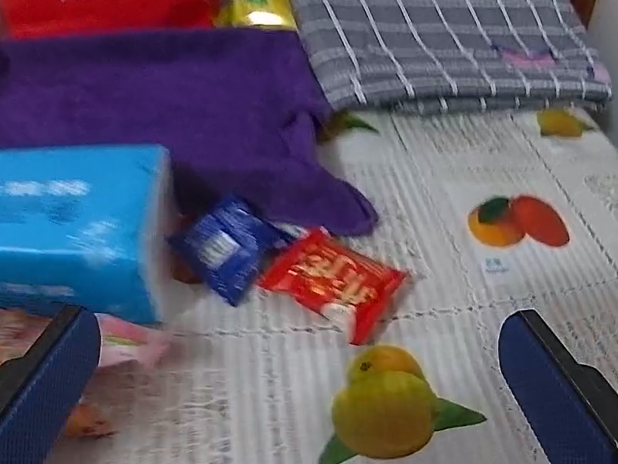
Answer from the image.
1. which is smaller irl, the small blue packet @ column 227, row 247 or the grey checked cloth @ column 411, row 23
small blue packet
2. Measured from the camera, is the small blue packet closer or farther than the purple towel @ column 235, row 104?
closer
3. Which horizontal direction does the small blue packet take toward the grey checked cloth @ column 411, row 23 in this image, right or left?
right
